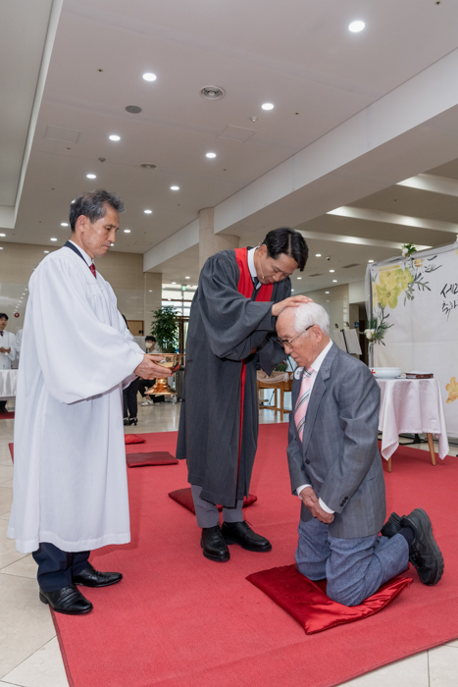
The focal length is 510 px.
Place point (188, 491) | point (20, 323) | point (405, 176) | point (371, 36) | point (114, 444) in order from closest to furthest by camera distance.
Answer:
point (114, 444) < point (188, 491) < point (371, 36) < point (405, 176) < point (20, 323)

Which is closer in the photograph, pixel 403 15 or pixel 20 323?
pixel 403 15

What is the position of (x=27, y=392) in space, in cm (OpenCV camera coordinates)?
(-79, 19, 202)

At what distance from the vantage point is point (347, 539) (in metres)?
1.94

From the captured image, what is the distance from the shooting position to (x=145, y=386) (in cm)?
952

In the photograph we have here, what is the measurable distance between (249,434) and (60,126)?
20.0ft

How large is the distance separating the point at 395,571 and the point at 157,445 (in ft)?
12.9

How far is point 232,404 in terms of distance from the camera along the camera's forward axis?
2.50 meters

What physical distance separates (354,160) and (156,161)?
3276 millimetres

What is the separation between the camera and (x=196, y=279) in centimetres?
1714

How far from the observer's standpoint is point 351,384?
1932 millimetres

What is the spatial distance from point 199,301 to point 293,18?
3.78 m

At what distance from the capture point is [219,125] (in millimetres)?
6996

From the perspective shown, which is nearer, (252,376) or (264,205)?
(252,376)

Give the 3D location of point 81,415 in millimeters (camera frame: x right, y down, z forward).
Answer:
(-574, 281, 2002)

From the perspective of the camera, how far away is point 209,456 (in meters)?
2.47

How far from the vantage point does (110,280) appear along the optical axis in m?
15.2

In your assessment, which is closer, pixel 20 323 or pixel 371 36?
pixel 371 36

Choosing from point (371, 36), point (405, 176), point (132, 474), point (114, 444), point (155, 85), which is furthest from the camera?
point (405, 176)

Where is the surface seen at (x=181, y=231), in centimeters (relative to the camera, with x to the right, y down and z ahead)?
(-115, -275, 1257)

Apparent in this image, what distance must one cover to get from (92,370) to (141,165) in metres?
7.25

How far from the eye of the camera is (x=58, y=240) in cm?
1408

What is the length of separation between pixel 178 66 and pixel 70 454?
5.05 meters
